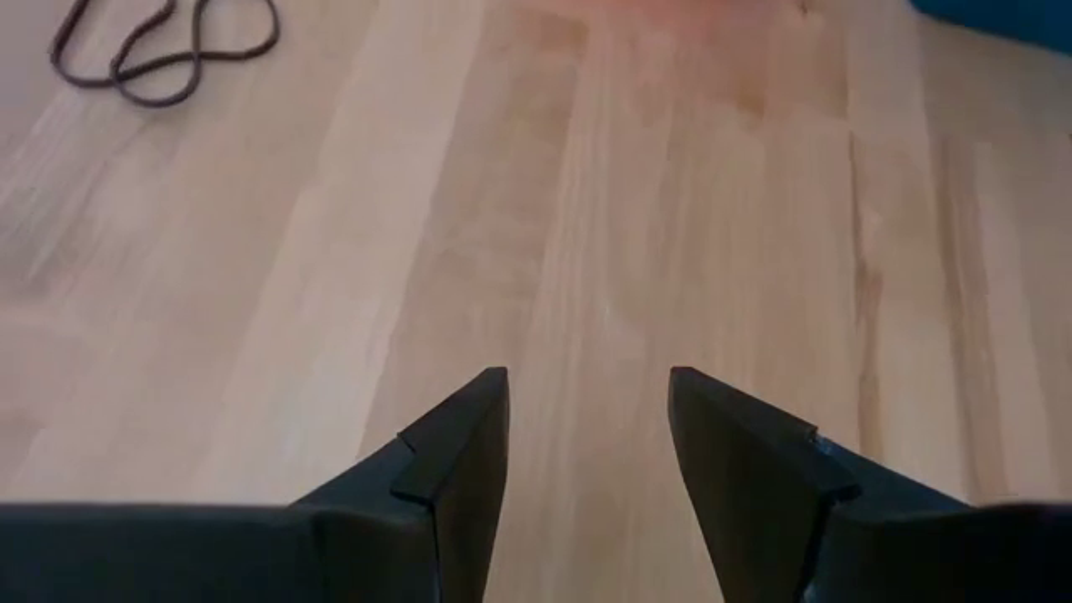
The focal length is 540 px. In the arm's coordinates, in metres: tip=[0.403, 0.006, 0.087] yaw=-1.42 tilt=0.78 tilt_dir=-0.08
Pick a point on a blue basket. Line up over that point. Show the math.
Blue basket: at (1041, 30)
Going straight down, the gripper lands at: (516, 459)
Gap right in the image ≈ 0.300 m
Gap up in the image ≈ 0.246 m
Image right, in the arm's axes = (cos(yaw), sin(yaw)) = (cos(-1.42), sin(-1.42)) = (0.150, -0.989)
Image up, in the arm's axes = (-sin(yaw), cos(yaw)) = (0.989, 0.150)
Move = gap right × image right + gap up × image up = 0.300 × (0.150, -0.989) + 0.246 × (0.989, 0.150) = (0.288, -0.260) m
Target = tip + move = (0.403, 0.006) + (0.288, -0.260) = (0.691, -0.254) m
Length of the move = √(0.288² + (-0.260)²) = 0.388 m
Already lined up (within 0.02 m)? 0.388 ≥ 0.02, so no
